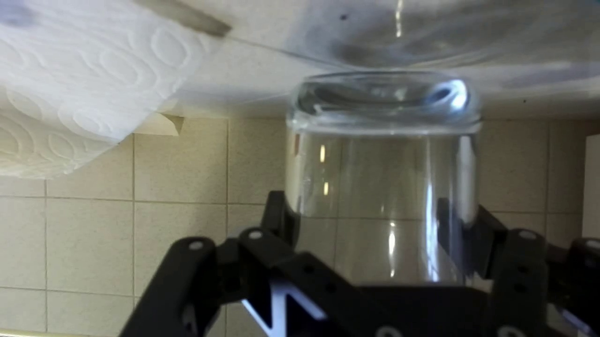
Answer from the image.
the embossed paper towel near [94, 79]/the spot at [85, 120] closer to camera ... The embossed paper towel near [94, 79].
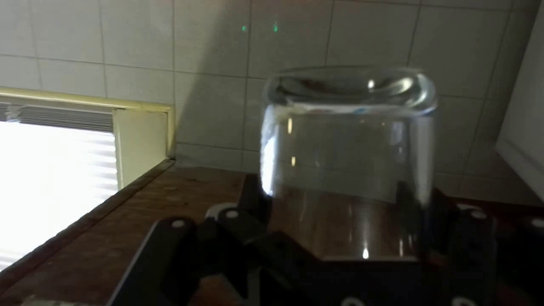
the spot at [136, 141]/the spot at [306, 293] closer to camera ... The spot at [306, 293].
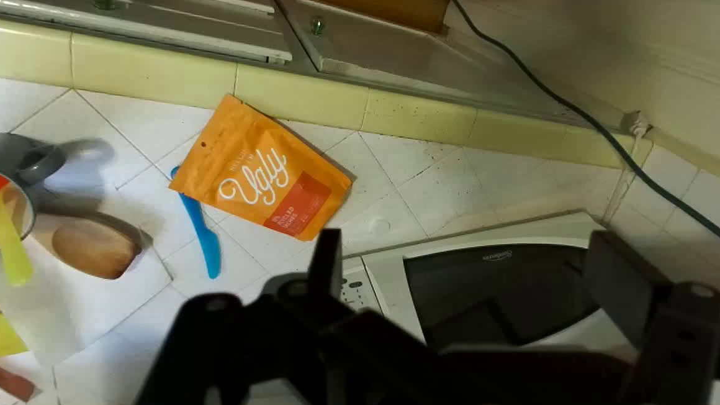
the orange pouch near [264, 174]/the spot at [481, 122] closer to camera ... The orange pouch near [264, 174].
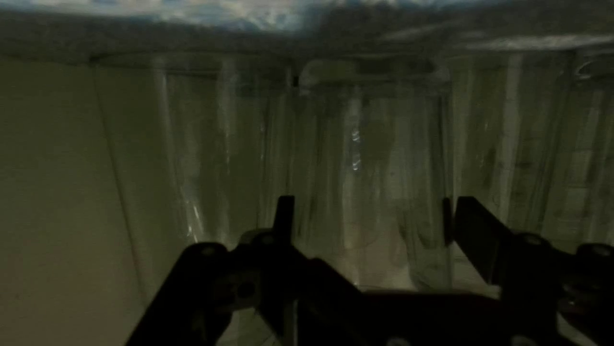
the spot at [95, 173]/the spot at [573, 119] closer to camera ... The spot at [95, 173].
